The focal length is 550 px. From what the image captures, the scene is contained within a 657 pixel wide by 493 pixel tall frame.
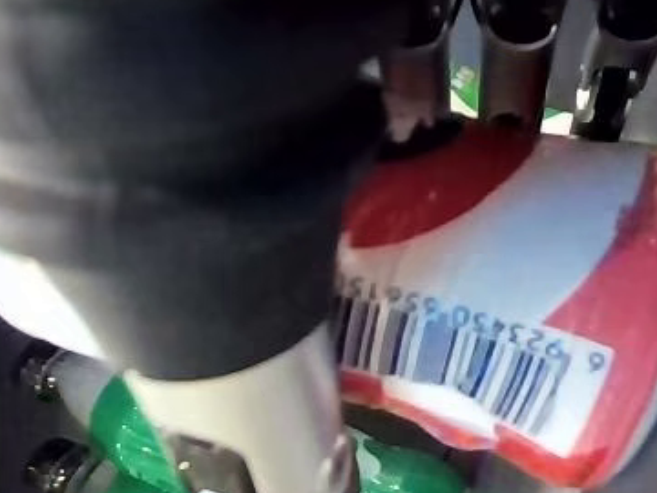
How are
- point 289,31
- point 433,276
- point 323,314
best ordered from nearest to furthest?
point 289,31
point 323,314
point 433,276

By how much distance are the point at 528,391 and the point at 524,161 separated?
42 mm

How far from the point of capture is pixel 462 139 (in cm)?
10.7

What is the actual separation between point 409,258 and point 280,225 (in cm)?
4.3

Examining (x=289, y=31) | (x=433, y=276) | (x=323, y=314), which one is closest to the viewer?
(x=289, y=31)

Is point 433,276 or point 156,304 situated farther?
point 433,276

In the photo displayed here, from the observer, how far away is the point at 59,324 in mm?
114

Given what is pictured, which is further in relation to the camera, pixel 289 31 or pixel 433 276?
pixel 433 276

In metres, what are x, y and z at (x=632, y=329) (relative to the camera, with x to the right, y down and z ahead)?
(0.051, 0.014, 0.086)

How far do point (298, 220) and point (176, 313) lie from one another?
0.73 inches

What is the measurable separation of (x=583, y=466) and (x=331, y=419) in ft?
0.148

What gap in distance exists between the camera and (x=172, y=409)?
8.4cm

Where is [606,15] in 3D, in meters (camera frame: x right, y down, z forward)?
(0.058, -0.049, 0.108)

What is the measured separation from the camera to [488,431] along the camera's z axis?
0.315 feet

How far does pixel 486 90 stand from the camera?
0.136 m

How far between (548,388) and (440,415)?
2.0cm

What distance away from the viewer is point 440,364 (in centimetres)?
9.7

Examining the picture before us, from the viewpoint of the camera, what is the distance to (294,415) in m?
0.086

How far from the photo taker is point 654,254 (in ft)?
0.286

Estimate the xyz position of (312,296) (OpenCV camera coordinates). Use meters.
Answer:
(-0.002, 0.007, 0.073)

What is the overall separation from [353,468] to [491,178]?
0.199 feet

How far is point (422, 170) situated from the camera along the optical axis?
0.103 m
